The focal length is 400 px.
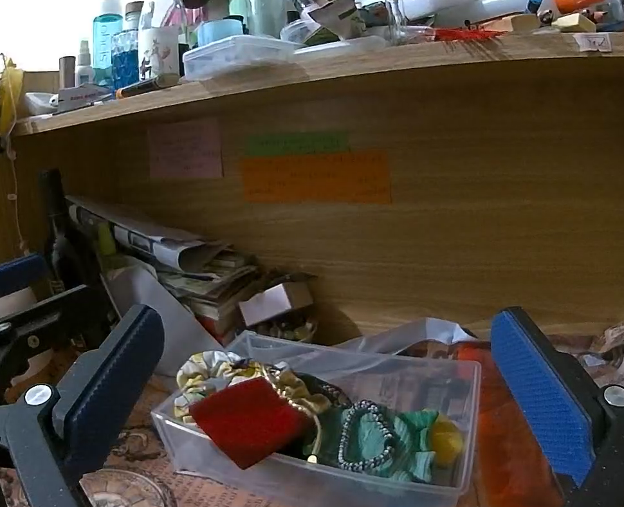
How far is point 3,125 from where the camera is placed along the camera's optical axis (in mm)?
377

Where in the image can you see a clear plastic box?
[420,376]

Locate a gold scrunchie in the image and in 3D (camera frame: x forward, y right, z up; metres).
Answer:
[294, 387], at (0.323, -0.015, -0.113)

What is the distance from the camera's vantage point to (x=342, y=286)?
0.533 metres

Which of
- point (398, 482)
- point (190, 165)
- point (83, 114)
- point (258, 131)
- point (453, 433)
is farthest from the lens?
point (190, 165)

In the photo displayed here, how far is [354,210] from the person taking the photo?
0.490 metres

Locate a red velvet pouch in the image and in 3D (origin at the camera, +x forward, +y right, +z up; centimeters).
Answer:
(247, 419), at (29.3, -5.1, -13.2)

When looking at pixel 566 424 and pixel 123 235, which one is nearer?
pixel 566 424

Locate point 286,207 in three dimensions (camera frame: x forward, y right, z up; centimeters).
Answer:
(52.6, -3.4, 6.1)

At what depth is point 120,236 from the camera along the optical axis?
0.485 meters

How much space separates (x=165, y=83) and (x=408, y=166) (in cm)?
28.5

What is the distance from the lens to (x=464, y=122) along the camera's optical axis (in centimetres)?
40.1

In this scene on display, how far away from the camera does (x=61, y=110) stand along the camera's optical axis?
372 millimetres

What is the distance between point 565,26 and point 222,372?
37.5cm

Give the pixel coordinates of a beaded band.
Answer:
(381, 437)

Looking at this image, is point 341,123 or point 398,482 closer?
point 398,482

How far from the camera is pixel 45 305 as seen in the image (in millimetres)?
135

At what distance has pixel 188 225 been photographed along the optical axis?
60.4 centimetres

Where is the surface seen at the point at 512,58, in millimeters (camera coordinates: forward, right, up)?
(187, 115, 109)

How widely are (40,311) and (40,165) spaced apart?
46.7 cm

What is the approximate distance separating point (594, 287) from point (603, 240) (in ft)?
0.196
